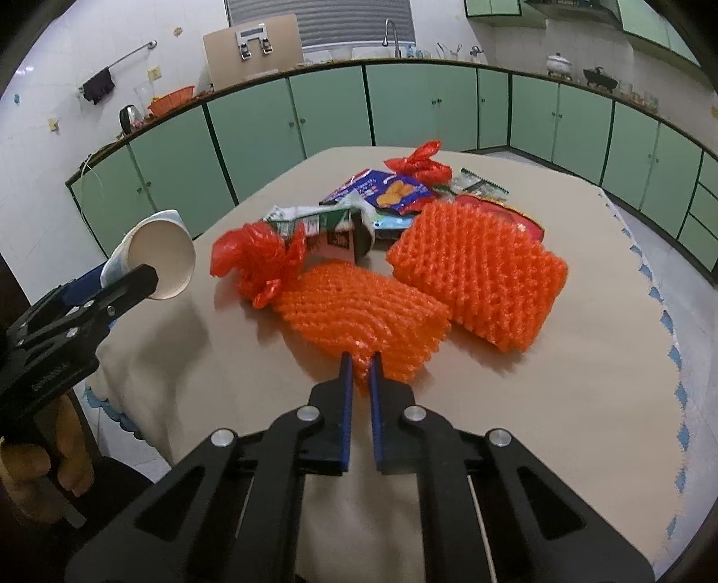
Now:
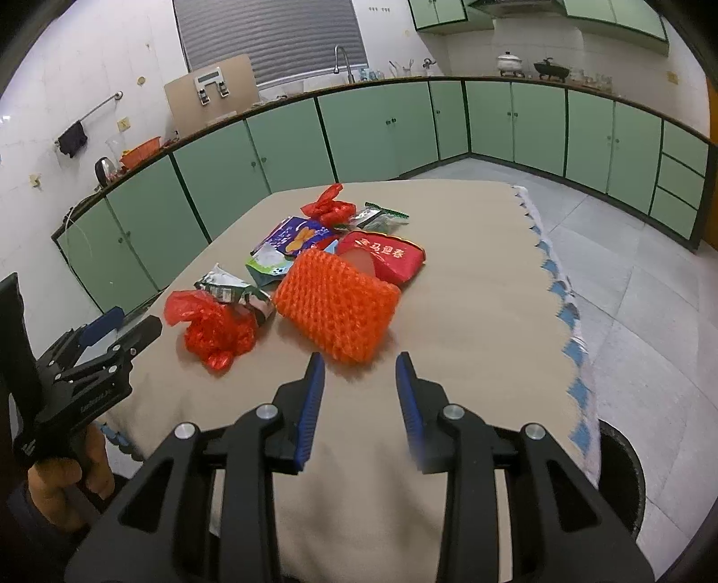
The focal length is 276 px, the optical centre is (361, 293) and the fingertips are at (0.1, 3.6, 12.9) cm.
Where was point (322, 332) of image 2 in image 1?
[479, 308]
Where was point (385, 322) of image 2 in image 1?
[550, 303]
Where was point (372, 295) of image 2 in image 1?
[549, 268]
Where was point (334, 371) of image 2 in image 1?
[478, 359]
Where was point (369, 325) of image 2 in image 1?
[541, 305]
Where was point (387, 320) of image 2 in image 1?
[552, 301]
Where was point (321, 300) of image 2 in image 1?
[477, 266]
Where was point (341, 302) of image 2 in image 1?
[510, 272]
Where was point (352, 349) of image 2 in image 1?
[522, 331]
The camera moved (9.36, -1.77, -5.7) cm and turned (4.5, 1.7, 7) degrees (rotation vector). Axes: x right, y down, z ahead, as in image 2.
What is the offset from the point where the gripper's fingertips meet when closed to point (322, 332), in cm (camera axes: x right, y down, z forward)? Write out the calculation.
Match in image 1: (479, 308)
Lens distortion: small
Without the rotation = (479, 308) rotated by (-4.5, -1.7, -7) degrees = (472, 316)
Parallax in x = 472 - 322 = 150 px
Pixels from centre = 472 - 361 = 111 px
Depth = (focal length * move right - pixels from centre * move ahead) / parallax = (276 * 9.36 - 111 * (-5.7)) / 150 = (2583.36 - (-632.7)) / 150 = 3216.06 / 150 = 21.4 cm
Right of the camera = (x - centre x) * depth / focal length = (322 - 361) * 21.4 / 276 = -3.0 cm
Down from the camera = (y - centre y) * depth / focal length = (332 - 293) * 21.4 / 276 = 3.0 cm
From the fingertips = (right, down, depth) - fingertips = (-3.0, 3.0, 21.4) - (0.1, 3.6, 12.9) = (-3.1, -0.6, 8.5) cm
Is that point where the fingertips would close? no
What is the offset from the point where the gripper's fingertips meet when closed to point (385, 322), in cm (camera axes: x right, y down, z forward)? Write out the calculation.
Match in image 1: (550, 303)
Lens distortion: too large to triangulate
Estimated depth: about 19.6 cm
Right of the camera = (x - centre x) * depth / focal length = (385 - 361) * 19.6 / 276 = 1.7 cm
Down from the camera = (y - centre y) * depth / focal length = (322 - 293) * 19.6 / 276 = 2.1 cm
From the fingertips = (right, down, depth) - fingertips = (1.7, 2.1, 19.6) - (0.1, 3.6, 12.9) = (1.6, -1.5, 6.7) cm
Is that point where the fingertips would close? no
